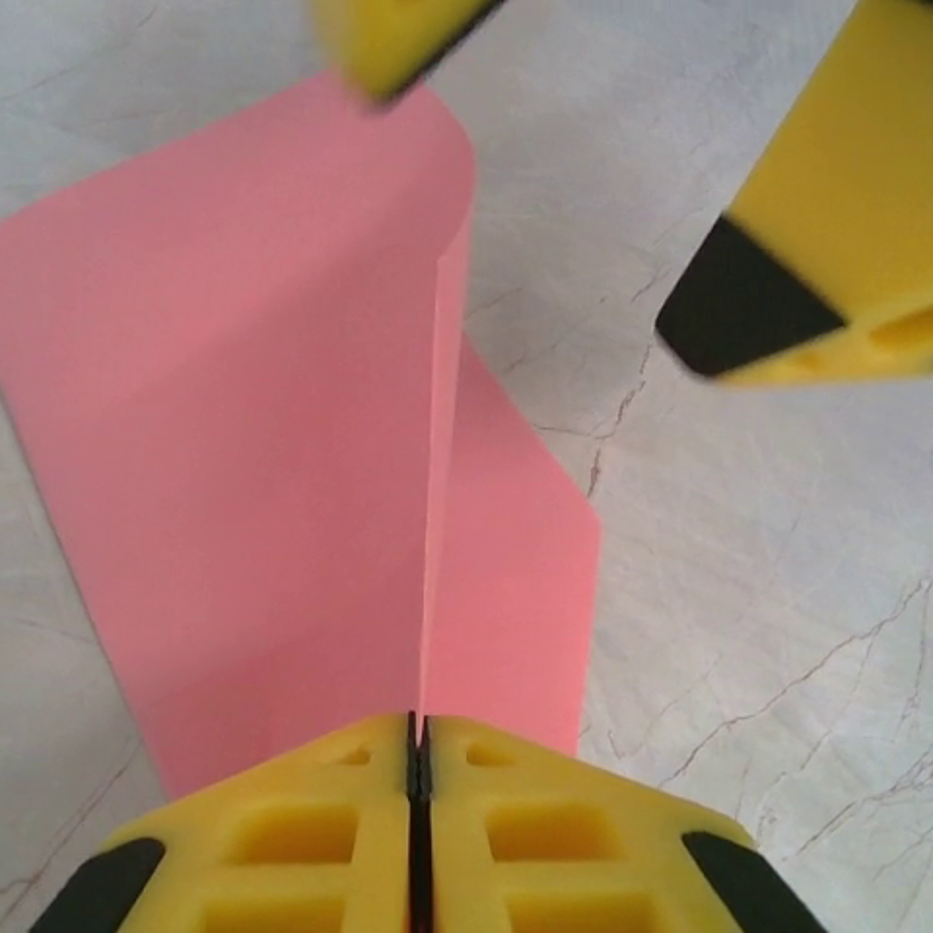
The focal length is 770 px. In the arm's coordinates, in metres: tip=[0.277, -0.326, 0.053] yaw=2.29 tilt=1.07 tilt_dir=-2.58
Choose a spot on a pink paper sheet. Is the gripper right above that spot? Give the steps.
Pink paper sheet: pixel (251, 448)
Going straight down, the gripper lands at: (357, 811)
Error right in the image ≈ -0.024 m
Error up in the image ≈ 0.065 m
Image right, in the arm's axes = (cos(yaw), sin(yaw)) = (cos(2.29), sin(2.29)) = (-0.659, 0.752)
Image up, in the arm's axes = (-sin(yaw), cos(yaw)) = (-0.752, -0.659)
Move = error right · image right + error up · image up = -0.024 · (-0.659, 0.752) + 0.065 · (-0.752, -0.659) = (-0.033, -0.061) m
New position = tip + move = (0.277, -0.326) + (-0.033, -0.061) = (0.244, -0.387) m
Length of the move = √((-0.033)² + (-0.061)²) = 0.069 m
Lined up (within 0.02 m)? 0.069 ≥ 0.02, so no
